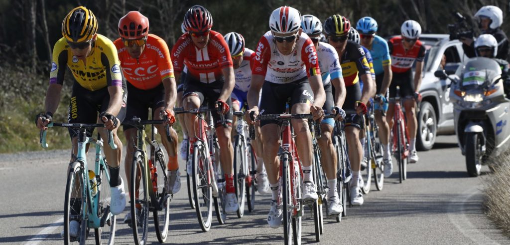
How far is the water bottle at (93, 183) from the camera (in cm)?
1336.7
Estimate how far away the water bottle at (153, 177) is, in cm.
1553.9
